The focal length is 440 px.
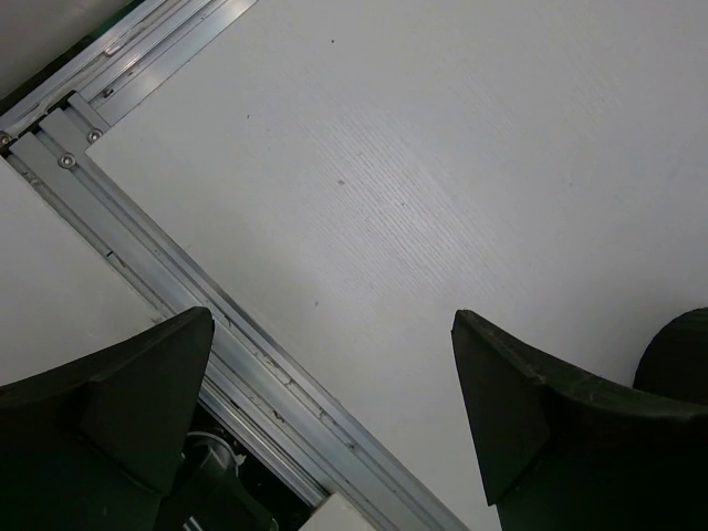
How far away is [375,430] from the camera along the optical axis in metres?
0.375

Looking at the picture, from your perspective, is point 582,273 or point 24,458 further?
point 582,273

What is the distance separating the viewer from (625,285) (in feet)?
1.352

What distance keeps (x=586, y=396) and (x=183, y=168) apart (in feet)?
1.102

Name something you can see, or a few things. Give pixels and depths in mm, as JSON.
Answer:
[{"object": "aluminium rail", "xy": [166, 276], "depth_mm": 350}]

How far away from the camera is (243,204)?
1.160 feet

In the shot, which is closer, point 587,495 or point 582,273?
point 587,495

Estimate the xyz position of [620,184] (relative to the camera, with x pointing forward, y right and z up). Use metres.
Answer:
(0.409, 0.261, 0.081)

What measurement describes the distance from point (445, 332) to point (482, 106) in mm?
204

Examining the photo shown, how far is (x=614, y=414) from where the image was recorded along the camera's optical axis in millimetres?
61

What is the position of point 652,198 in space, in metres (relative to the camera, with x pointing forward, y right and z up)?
(0.415, 0.296, 0.069)

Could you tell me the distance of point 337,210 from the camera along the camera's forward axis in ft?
1.201

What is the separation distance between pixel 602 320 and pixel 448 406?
6.71 inches

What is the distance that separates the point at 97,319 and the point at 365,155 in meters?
0.249

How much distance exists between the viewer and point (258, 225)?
35.6cm

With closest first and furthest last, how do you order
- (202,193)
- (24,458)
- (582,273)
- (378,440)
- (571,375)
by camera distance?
(24,458) → (571,375) → (202,193) → (378,440) → (582,273)

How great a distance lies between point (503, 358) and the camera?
0.101 m

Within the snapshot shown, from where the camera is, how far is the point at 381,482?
0.377 metres
